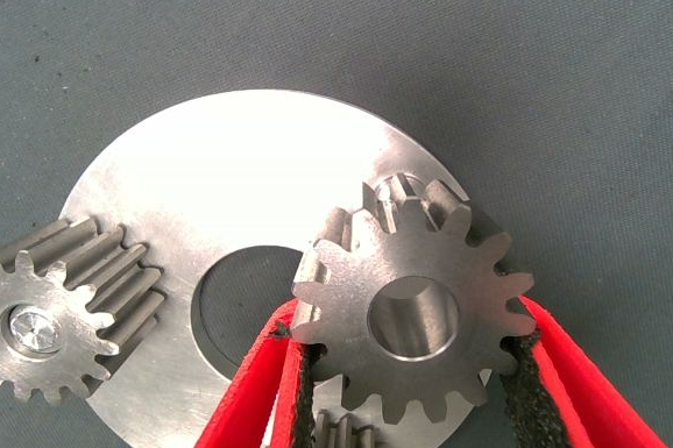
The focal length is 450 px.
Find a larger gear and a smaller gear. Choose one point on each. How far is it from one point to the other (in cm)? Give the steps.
Larger gear: at (408, 304), depth ≈ 9.0 cm
Smaller gear: at (73, 304), depth ≈ 10.5 cm
Gap in the image plane ≈ 7.8 cm
Depth gap = 10.5 − 9.0 = 1.5 cm
Distance = √(gap in the image plane² + depth gap²) = √(7.8² + 1.5²) = 7.9 cm
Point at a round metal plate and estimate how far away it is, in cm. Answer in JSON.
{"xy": [228, 172], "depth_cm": 12.4}
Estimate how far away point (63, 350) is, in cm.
10.9
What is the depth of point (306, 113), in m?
0.121
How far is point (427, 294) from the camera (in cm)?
8.7
